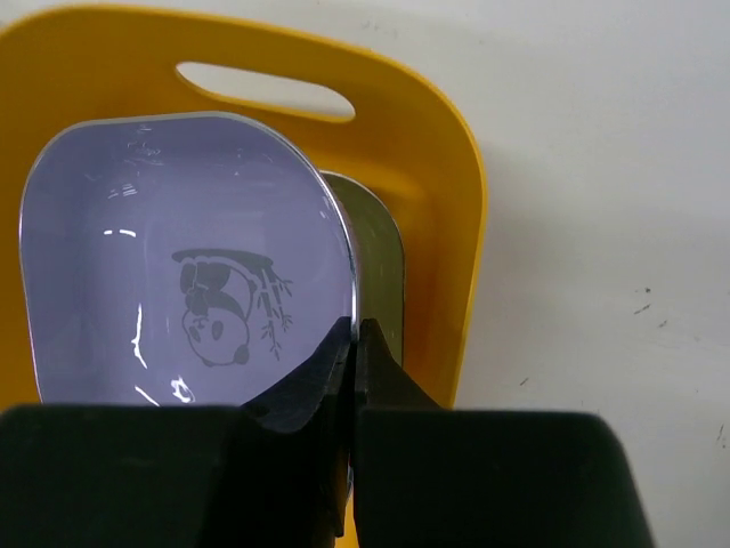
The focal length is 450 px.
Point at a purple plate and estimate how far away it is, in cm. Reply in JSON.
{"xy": [188, 259], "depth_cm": 17.8}
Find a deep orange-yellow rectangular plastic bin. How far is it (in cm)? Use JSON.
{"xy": [80, 63], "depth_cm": 18.7}
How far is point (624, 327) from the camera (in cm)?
26.1
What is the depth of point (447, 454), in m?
0.032
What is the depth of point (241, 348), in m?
0.179
